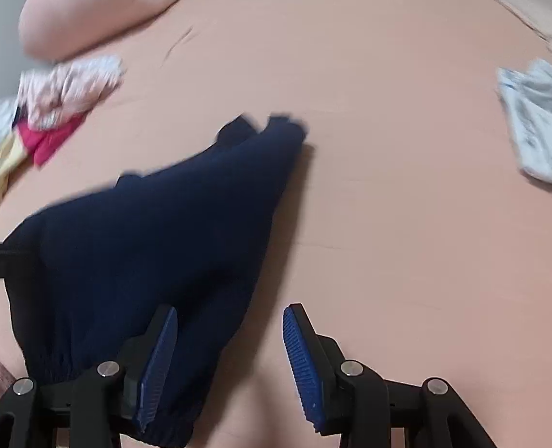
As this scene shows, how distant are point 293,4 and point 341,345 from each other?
69.2 centimetres

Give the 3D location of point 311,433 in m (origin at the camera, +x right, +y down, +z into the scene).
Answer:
(0.032, 0.154, 0.180)

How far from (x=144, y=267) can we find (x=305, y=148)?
20.4cm

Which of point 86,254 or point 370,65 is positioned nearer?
point 86,254

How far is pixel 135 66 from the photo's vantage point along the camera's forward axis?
56.9 cm

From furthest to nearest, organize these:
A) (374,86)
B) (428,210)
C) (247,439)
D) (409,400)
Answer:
(374,86) > (428,210) > (247,439) > (409,400)

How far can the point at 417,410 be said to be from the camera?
0.220ft

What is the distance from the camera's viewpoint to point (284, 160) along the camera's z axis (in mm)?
266

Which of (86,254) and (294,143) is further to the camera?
(294,143)

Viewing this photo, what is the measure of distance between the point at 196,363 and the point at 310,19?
0.60 metres

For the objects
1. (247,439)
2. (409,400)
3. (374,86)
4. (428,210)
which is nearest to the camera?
(409,400)

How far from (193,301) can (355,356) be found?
0.13 m

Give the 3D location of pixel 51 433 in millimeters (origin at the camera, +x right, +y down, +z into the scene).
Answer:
(-60, 61, 50)

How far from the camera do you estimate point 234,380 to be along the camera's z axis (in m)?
0.21

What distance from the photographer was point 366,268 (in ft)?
0.78

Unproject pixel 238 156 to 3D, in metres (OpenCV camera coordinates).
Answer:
(-0.031, -0.057, 0.248)

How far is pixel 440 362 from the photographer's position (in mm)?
185

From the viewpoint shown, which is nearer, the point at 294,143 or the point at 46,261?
the point at 46,261

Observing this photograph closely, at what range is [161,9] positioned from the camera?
0.78 metres

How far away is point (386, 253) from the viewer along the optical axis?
239 millimetres

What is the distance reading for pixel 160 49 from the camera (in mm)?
584

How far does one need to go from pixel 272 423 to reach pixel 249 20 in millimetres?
701
